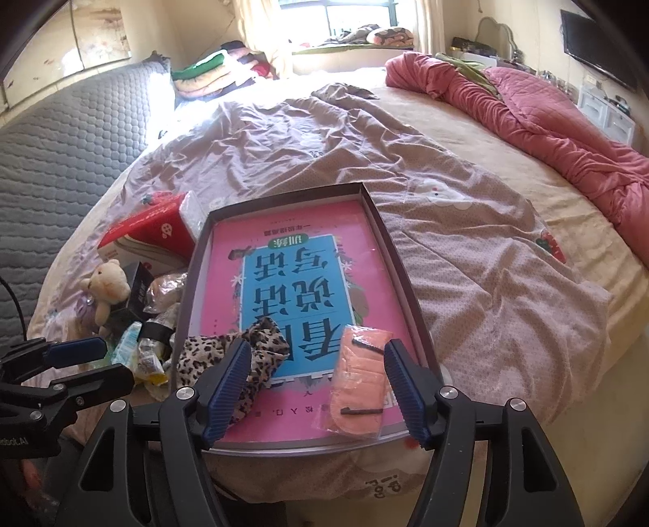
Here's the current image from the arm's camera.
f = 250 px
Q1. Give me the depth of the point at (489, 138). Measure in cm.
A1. I'd estimate 48.2 cm.

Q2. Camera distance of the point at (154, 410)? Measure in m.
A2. Depth: 0.065 m.

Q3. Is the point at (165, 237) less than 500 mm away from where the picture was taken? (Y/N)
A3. Y

